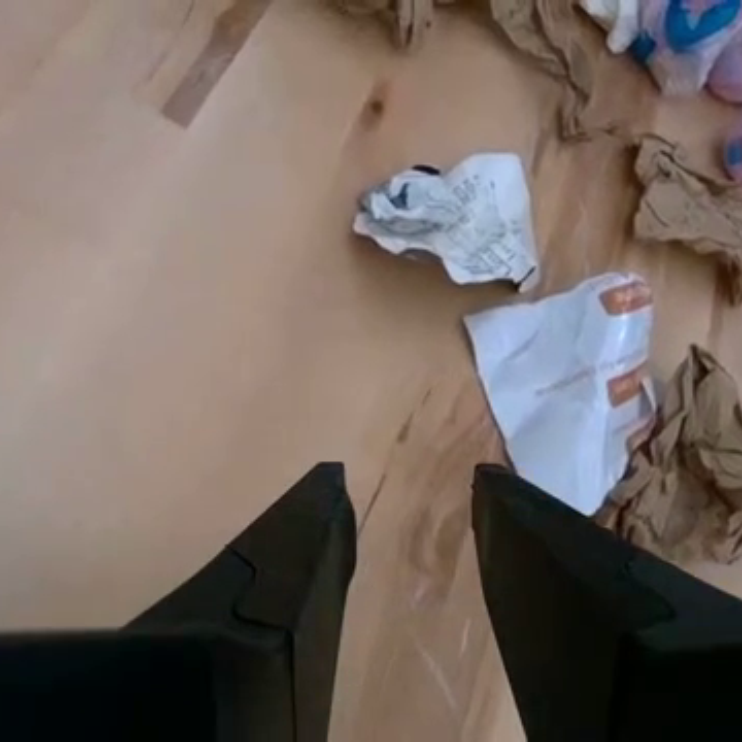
Q: When passing the white paper scrap at (456, 215) over to the brown paper scrap at (716, 497), does the object travel rightward in the photo?
A: Yes.
Q: From the camera's view, to catch the white paper scrap at (456, 215) before it topples sideways into the brown paper scrap at (716, 497), put the support on its left or right side?
A: Right.
